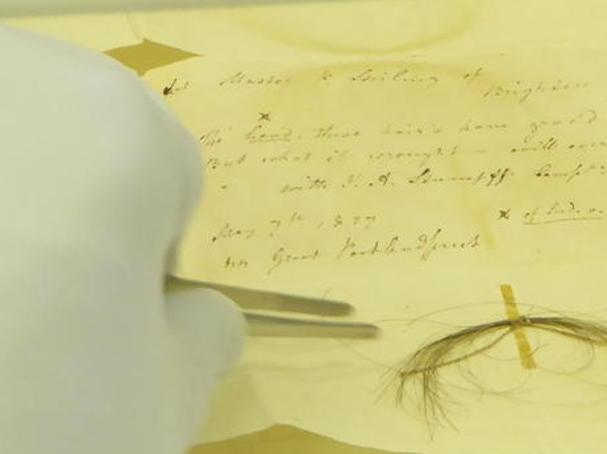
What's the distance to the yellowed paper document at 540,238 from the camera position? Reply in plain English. From where the picture was taken, the yellowed paper document at 540,238 is about 43.4 cm away.
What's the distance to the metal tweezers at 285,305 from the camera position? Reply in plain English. From where the picture was taken, the metal tweezers at 285,305 is about 42.1 cm away.
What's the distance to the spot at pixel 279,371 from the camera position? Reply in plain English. From where the picture was taken, the spot at pixel 279,371 is about 41.6 cm away.
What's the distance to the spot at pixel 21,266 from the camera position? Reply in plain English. From where the picture was taken, the spot at pixel 21,266 is about 35.4 cm away.
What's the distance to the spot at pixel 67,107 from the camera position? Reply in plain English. From where the picture was taken, the spot at pixel 67,107 is about 37.8 cm away.
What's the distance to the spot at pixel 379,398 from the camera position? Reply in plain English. From where the picture was taken, the spot at pixel 379,398 is about 41.3 cm away.
